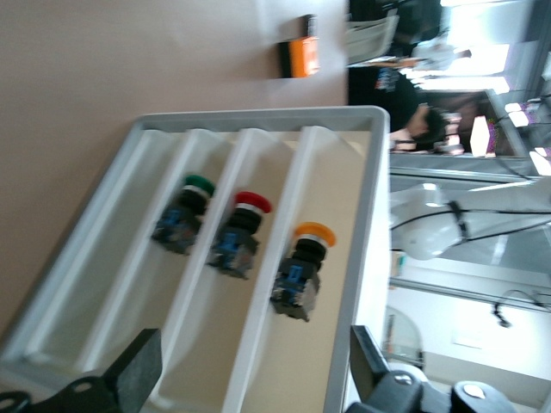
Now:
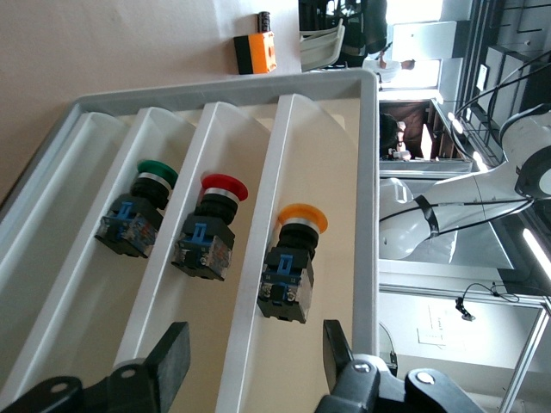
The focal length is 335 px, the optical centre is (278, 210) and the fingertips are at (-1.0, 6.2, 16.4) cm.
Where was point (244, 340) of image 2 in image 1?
[255, 332]
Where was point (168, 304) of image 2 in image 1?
[203, 295]
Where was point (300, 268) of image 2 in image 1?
[305, 278]
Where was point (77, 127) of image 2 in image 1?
[138, 142]
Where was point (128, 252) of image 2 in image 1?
[174, 249]
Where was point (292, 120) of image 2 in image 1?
[312, 149]
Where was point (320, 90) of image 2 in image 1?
[339, 123]
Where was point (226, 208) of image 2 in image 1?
[252, 221]
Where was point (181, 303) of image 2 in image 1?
[213, 295]
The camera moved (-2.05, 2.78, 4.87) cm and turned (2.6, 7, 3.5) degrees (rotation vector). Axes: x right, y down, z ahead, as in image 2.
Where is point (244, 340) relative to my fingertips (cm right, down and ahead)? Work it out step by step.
In image 1: (255, 332)
Lens distortion: small
Without the rotation = (255, 332) rotated by (-2.6, -7, -3.5) degrees = (221, 354)
Shift in x = 221 − 244 = -23 px
Pixels from centre = 221 − 278 = -57 px
Depth = (focal length × move right − pixels from centre × move ahead) / shift = (335 × (-2.05) − (-57) × 4.87) / (-23) = (-686.75 − (-277.59)) / (-23) = -409.16 / (-23) = 17.8 cm
Right of the camera = (x − centre x) × depth / focal length = (244 − 278) × 17.8 / 335 = -1.8 cm
Down from the camera = (y − centre y) × depth / focal length = (340 − 210) × 17.8 / 335 = 6.9 cm
Offset = (right, down, depth) − fingertips = (-1.8, 6.9, 17.8) − (-1.0, 6.2, 16.4) = (-0.8, 0.7, 1.4) cm
Between the fingers? maybe
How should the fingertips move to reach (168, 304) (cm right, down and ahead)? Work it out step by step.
In image 1: (203, 295)
Lens distortion: small
Without the rotation = (203, 295) rotated by (-2.6, -7, -3.5) degrees = (163, 321)
Shift in y = 321 − 304 = 17 px
Pixels from centre = 321 − 210 = 111 px
Depth = (focal length × move down − pixels from centre × move ahead) / shift = (335 × 2.78 − 111 × 4.87) / 17 = (931.3 − 540.57) / 17 = 390.73 / 17 = 23.0 cm
Right of the camera = (x − centre x) × depth / focal length = (168 − 278) × 23.0 / 335 = -7.6 cm
Down from the camera = (y − centre y) × depth / focal length = (304 − 210) × 23.0 / 335 = 6.5 cm
Offset = (right, down, depth) − fingertips = (-7.6, 6.5, 23.0) − (-1.0, 6.2, 16.4) = (-6.6, 0.3, 6.6) cm
Between the fingers? no
